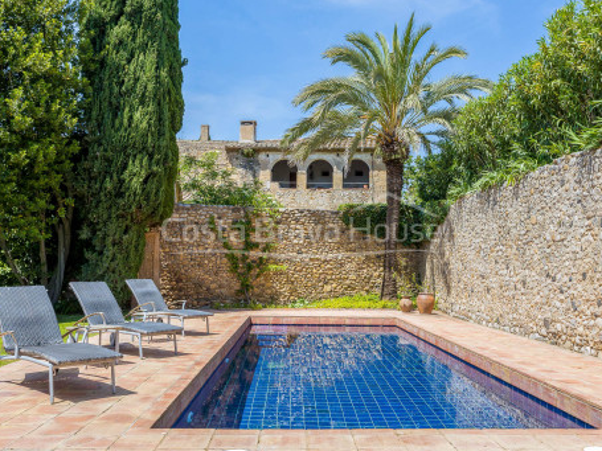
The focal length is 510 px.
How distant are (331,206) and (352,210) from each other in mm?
9808

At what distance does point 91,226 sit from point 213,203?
479 cm

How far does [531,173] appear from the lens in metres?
8.33

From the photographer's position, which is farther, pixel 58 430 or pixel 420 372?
pixel 420 372

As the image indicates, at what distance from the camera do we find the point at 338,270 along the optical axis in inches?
590

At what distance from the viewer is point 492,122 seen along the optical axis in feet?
35.8

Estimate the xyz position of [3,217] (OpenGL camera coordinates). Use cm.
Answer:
(-568, 15, -973)

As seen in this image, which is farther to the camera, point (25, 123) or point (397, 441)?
point (25, 123)

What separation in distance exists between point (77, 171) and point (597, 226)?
997cm

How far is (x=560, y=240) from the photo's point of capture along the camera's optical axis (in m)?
7.36

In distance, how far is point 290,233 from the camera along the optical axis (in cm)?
1484

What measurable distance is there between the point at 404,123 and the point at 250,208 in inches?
193

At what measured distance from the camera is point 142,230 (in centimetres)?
1185

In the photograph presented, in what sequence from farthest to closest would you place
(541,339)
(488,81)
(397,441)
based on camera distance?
1. (488,81)
2. (541,339)
3. (397,441)

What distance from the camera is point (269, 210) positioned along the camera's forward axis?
14.8 metres

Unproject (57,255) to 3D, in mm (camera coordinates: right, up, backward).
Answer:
(-5519, -689, -11563)

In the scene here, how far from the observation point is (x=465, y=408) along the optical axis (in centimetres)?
477

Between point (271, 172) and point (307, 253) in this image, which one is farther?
point (271, 172)

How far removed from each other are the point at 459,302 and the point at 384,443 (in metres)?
9.08

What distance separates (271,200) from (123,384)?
11.4 metres

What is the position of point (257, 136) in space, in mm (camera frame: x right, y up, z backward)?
(-2422, 4929, -28297)

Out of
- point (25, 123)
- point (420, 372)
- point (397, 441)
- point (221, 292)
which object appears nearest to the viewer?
point (397, 441)

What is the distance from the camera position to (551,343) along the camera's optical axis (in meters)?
7.55
